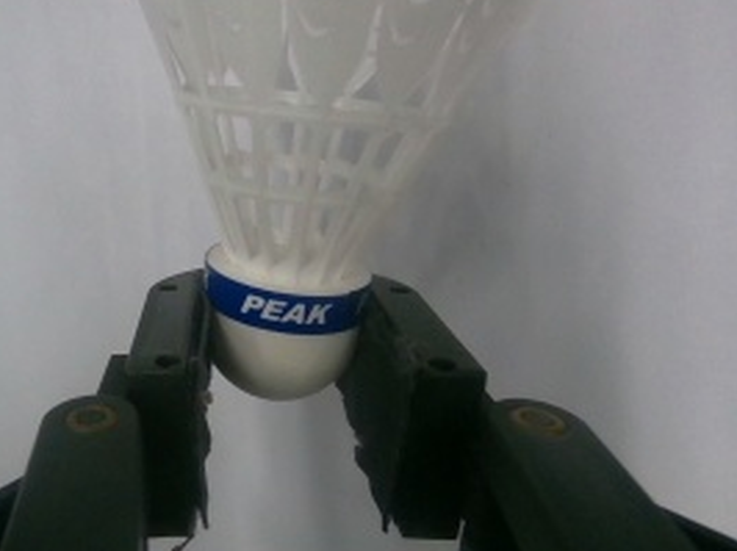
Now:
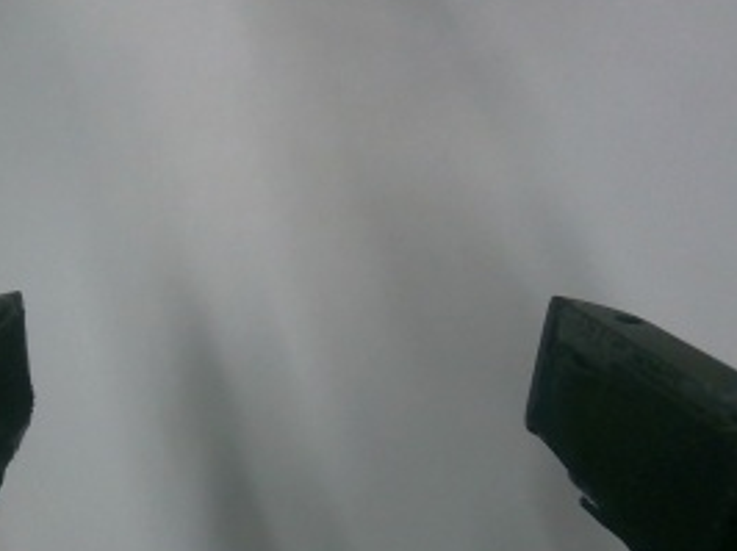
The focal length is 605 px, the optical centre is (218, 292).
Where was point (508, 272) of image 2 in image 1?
[500, 158]
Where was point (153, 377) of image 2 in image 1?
[91, 191]
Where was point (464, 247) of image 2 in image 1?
[462, 118]
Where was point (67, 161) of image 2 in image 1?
out of view
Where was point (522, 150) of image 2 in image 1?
[571, 14]
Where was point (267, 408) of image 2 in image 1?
[203, 248]
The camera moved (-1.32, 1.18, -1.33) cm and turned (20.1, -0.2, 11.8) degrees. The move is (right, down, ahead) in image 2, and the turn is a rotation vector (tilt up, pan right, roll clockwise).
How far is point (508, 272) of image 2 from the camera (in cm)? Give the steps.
In image 1: (500, 158)
Lens distortion: small
Corrected for the turn = (500, 158) rotated by (-20.1, 0.2, -11.8) degrees = (483, 318)
Parallax in y = 318 - 272 = 46 px
Pixels from centre = 318 - 292 = 26 px
Depth = (focal length * move down - pixels from centre * move ahead) / parallax = (605 * 1.18 - 26 * (-1.33)) / 46 = (713.9 - (-34.58)) / 46 = 748.48 / 46 = 16.3 cm
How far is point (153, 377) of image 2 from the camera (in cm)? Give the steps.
In image 1: (91, 191)
Lens distortion: small
Corrected for the turn = (91, 191) rotated by (-20.1, 0.2, -11.8) degrees = (96, 432)
Parallax in x = 96 - 153 = -57 px
Pixels from centre = 96 - 218 = -122 px
Depth = (focal length * move right - pixels from centre * move ahead) / parallax = (605 * (-1.32) - (-122) * (-1.33)) / (-57) = (-798.6 - 162.26) / (-57) = -960.86 / (-57) = 16.9 cm
